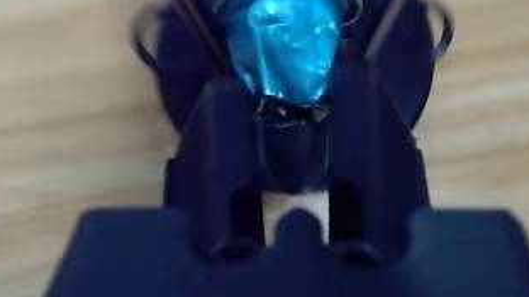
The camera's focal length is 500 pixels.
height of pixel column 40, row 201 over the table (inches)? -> 0.0 inches
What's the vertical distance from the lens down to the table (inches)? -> 7.9 inches
